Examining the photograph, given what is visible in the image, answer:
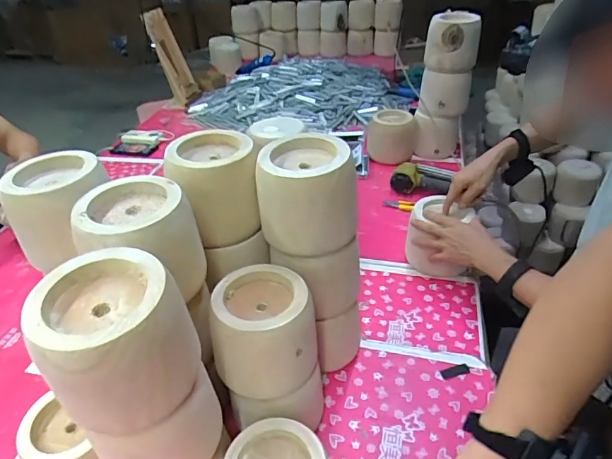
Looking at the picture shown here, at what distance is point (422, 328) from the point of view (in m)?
0.845

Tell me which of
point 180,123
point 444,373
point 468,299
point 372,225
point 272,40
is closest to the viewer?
point 444,373

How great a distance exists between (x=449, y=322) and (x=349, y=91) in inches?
41.17

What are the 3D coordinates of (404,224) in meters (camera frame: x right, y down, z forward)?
(0.241, -0.013, 1.097)

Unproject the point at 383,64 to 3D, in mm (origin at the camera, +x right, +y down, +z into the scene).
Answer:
(349, -744, 2025)

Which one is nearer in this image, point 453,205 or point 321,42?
point 453,205

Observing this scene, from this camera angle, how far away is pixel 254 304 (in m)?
0.570

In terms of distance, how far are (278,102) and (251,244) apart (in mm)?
1074

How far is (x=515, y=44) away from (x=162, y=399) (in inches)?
26.79

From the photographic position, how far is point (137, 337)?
0.361 m

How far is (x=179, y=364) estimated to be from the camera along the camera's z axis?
427 millimetres

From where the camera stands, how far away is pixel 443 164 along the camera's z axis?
4.361 ft

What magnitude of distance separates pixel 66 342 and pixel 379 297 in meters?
0.659

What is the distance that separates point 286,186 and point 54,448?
44.8cm

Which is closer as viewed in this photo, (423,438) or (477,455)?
(477,455)

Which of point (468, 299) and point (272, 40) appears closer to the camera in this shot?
point (468, 299)

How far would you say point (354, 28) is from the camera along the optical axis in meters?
1.952

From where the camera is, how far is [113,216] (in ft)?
1.673

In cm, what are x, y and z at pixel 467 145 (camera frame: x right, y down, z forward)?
(84.2, -43.7, 234.7)

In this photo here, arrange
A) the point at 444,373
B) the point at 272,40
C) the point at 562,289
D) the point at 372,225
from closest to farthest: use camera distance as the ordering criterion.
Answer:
the point at 562,289
the point at 444,373
the point at 372,225
the point at 272,40

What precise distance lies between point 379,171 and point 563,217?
0.784 metres

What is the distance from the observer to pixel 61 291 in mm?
413

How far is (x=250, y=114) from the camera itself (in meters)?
1.576
